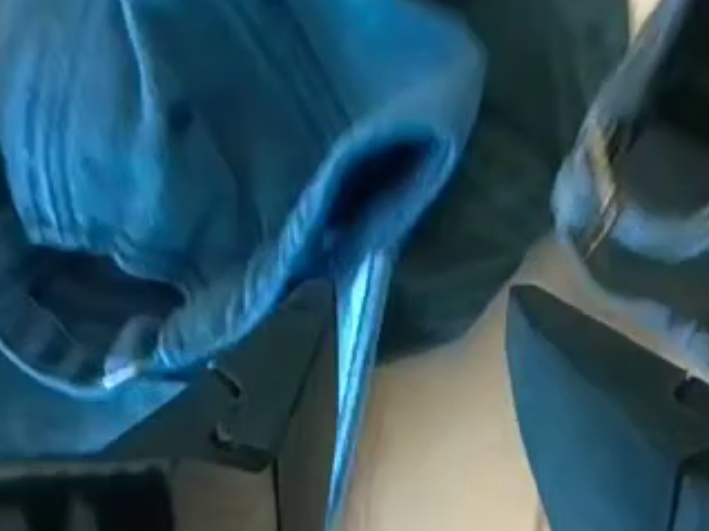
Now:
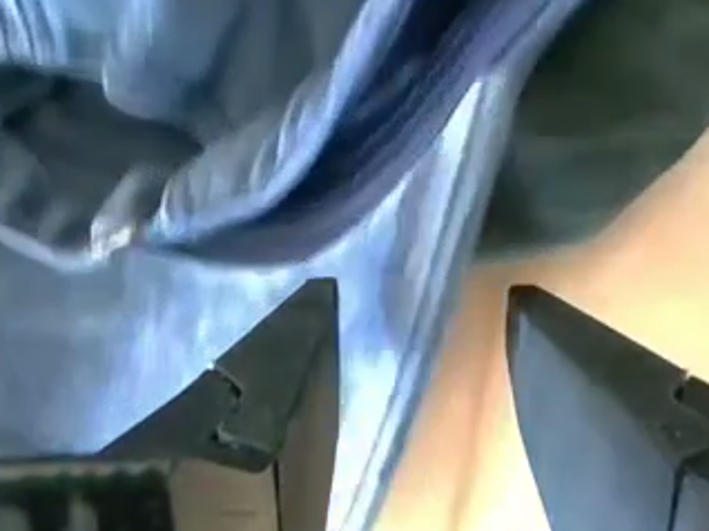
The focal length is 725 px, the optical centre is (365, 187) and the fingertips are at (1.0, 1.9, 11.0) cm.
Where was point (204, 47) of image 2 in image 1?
[185, 232]
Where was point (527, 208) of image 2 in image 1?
[416, 316]
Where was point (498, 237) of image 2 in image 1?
[389, 348]
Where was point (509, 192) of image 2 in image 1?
[396, 313]
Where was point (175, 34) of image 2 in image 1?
[168, 225]
